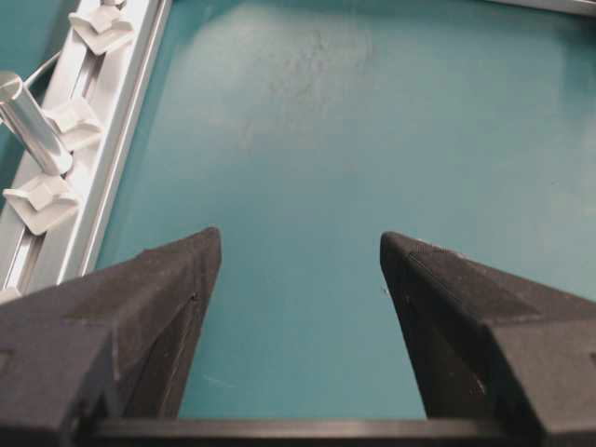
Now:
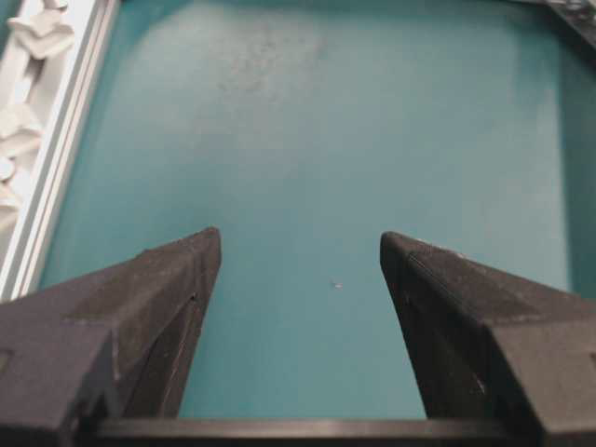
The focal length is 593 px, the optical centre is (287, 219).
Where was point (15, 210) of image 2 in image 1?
[75, 204]
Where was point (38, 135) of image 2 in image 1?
[97, 130]
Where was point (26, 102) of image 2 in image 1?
[85, 97]
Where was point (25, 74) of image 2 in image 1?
[84, 70]
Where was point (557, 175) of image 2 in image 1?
out of view
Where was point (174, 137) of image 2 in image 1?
[225, 136]
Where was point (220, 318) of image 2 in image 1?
[268, 319]
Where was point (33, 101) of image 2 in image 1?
[91, 97]
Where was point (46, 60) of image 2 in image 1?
[104, 55]
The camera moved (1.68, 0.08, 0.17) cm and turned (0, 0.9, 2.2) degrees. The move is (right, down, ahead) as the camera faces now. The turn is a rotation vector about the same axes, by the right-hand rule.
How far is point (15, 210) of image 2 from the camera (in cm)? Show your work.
In image 1: (75, 204)
Lens distortion: small
Corrected for the turn = (75, 204) rotated by (0, -0.9, -2.2) degrees = (64, 212)
Parallax in x = 64 − 15 = 49 px
Pixels from centre = 64 − 287 = -223 px
Depth = (focal length × move right − pixels from centre × move ahead) ÷ parallax = (593 × 1.68 − (-223) × 0.17) ÷ 49 = (996.24 − (-37.91)) ÷ 49 = 1034.15 ÷ 49 = 21.1 cm
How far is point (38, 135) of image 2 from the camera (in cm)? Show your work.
In image 1: (97, 130)
Lens distortion: small
Corrected for the turn = (97, 130) rotated by (0, -0.9, -2.2) degrees = (83, 137)
Parallax in x = 83 − 38 = 45 px
Pixels from centre = 83 − 287 = -204 px
Depth = (focal length × move right − pixels from centre × move ahead) ÷ parallax = (593 × 1.68 − (-204) × 0.17) ÷ 45 = (996.24 − (-34.68)) ÷ 45 = 1030.92 ÷ 45 = 22.9 cm
